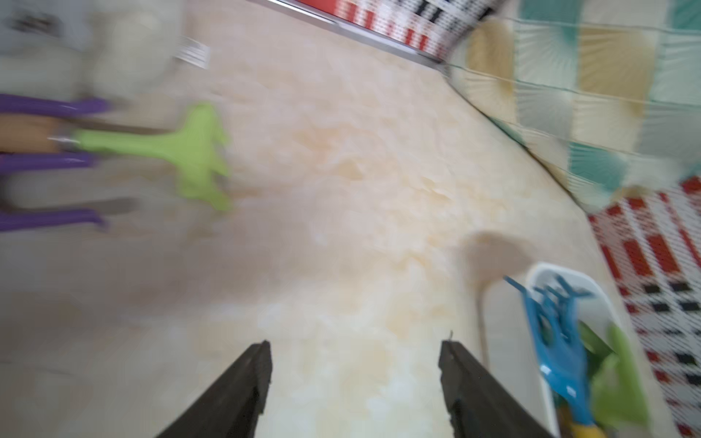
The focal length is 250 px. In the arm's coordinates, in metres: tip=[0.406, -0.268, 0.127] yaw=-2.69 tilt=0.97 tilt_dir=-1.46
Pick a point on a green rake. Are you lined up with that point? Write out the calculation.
Green rake: at (190, 152)
Going straight down, the gripper lands at: (289, 345)
Gap right in the picture ~ -0.089 m
Gap up in the picture ~ 0.117 m
Picture right, in the arm's axes = (cos(yaw), sin(yaw)) = (cos(-2.69), sin(-2.69)) = (-0.900, -0.436)
Picture up, in the arm's axes = (-sin(yaw), cos(yaw)) = (0.436, -0.900)
Move = gap right * picture right + gap up * picture up = -0.089 * (-0.900, -0.436) + 0.117 * (0.436, -0.900) = (0.131, -0.066) m
New position = tip + move = (0.406, -0.268) + (0.131, -0.066) = (0.537, -0.334) m
Distance to move = sqrt(0.131**2 + (-0.066)**2) = 0.147 m
Lined up (within 0.02 m)? 0.147 >= 0.02, so no
